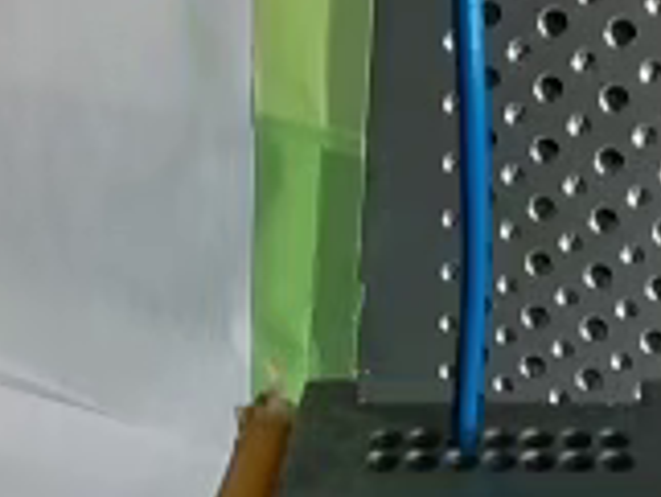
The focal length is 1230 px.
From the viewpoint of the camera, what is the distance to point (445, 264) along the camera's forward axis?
410 mm

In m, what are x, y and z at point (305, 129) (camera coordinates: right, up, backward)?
(-0.008, 0.039, -0.408)

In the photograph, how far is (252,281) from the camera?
44.9 centimetres

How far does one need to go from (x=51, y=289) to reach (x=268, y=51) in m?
0.16

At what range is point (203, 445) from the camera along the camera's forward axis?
50.5 centimetres

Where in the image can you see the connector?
(502, 474)

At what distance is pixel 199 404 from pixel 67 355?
65 millimetres

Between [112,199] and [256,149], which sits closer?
[256,149]

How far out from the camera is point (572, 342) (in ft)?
1.31

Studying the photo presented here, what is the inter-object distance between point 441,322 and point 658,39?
129 mm

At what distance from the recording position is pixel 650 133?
0.36 metres

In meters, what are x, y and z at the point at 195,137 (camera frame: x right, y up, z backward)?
(-0.046, 0.038, -0.433)

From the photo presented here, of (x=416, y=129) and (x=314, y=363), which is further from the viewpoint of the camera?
(x=314, y=363)

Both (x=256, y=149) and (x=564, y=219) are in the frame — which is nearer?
(x=564, y=219)

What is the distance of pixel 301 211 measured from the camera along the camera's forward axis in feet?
1.39

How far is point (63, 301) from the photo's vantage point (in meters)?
0.51

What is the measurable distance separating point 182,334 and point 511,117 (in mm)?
170

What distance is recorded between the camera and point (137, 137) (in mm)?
447
